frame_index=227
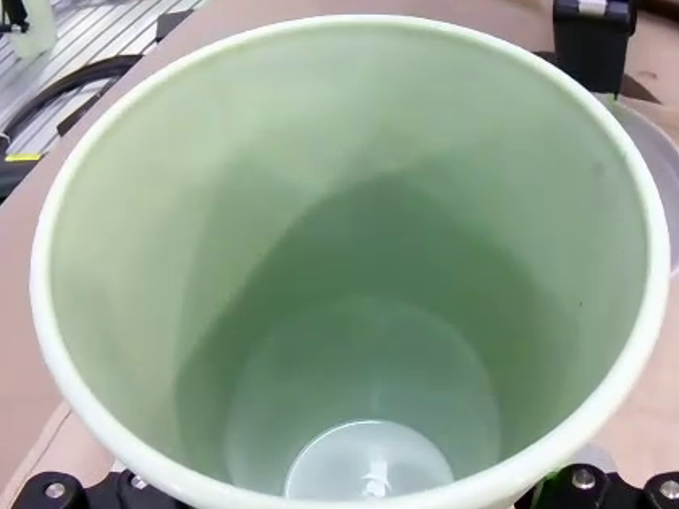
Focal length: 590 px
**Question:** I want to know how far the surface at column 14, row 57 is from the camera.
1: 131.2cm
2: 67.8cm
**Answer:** 2: 67.8cm

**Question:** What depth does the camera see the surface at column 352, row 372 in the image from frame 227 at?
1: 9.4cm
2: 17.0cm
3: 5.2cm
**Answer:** 2: 17.0cm

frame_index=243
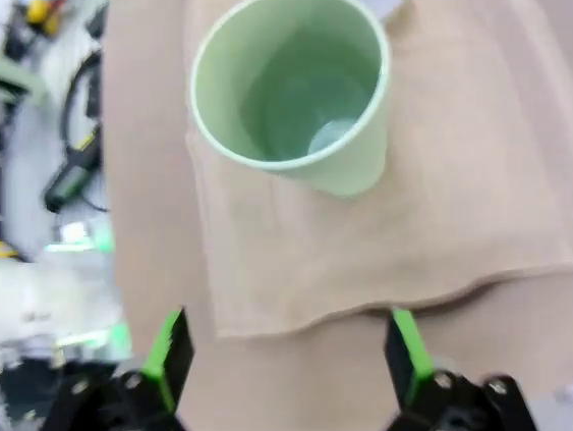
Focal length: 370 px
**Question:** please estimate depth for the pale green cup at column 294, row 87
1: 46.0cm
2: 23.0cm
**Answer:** 2: 23.0cm

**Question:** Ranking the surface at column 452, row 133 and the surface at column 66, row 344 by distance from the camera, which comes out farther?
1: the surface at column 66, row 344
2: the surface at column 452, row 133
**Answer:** 1: the surface at column 66, row 344

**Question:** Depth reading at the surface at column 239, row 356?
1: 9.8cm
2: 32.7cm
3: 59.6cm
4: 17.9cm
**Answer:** 2: 32.7cm

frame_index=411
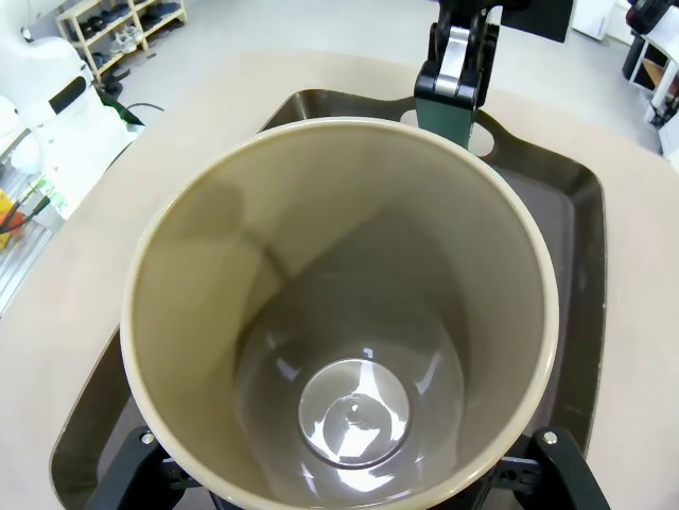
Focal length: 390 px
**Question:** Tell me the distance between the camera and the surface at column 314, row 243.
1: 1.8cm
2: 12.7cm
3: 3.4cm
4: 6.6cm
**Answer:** 2: 12.7cm

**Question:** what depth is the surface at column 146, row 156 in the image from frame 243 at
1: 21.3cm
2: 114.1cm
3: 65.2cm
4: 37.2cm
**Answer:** 4: 37.2cm

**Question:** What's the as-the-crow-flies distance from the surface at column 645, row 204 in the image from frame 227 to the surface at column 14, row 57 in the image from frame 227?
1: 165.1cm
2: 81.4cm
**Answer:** 2: 81.4cm

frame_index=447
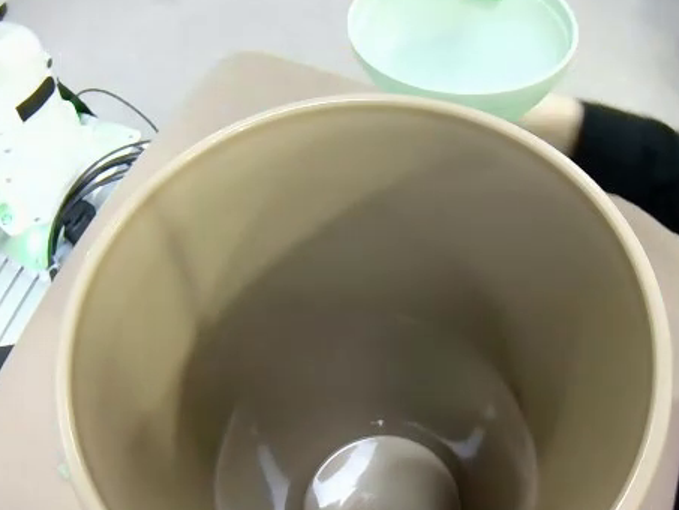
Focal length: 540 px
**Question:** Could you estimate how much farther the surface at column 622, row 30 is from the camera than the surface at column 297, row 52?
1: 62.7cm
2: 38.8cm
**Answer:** 2: 38.8cm

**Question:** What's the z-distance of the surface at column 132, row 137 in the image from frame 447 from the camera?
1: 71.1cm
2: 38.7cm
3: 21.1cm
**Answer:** 1: 71.1cm

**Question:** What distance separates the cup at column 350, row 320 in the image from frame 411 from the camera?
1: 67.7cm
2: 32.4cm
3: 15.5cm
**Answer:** 3: 15.5cm

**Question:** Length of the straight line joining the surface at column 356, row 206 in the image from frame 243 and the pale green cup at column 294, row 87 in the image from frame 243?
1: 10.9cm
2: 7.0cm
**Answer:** 1: 10.9cm

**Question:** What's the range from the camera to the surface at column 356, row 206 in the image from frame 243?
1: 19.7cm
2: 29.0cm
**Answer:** 2: 29.0cm

